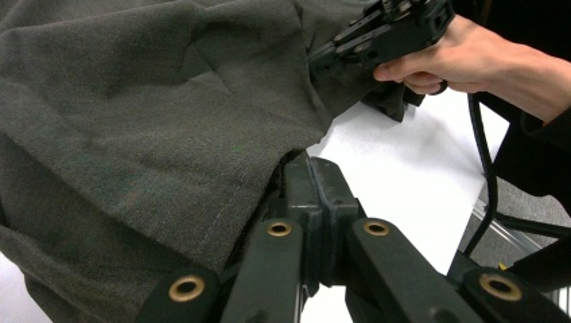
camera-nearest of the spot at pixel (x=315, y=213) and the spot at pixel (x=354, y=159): The spot at pixel (x=315, y=213)
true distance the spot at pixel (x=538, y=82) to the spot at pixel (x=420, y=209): 6 inches
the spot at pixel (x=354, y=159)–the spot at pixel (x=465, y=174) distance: 6 inches
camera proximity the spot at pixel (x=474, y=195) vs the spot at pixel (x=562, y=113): The spot at pixel (x=562, y=113)
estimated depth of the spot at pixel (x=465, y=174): 15 inches
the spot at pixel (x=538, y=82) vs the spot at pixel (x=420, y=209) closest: The spot at pixel (x=538, y=82)
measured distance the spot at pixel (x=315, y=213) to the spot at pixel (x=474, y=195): 14 inches
